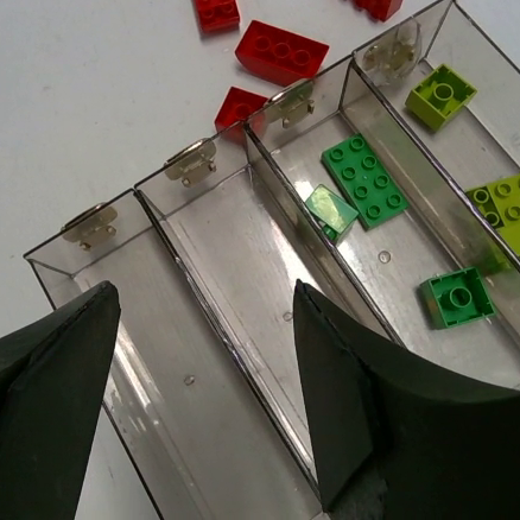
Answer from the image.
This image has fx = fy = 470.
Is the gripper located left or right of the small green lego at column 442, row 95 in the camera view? left
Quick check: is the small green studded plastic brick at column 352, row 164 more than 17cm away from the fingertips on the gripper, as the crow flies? Yes
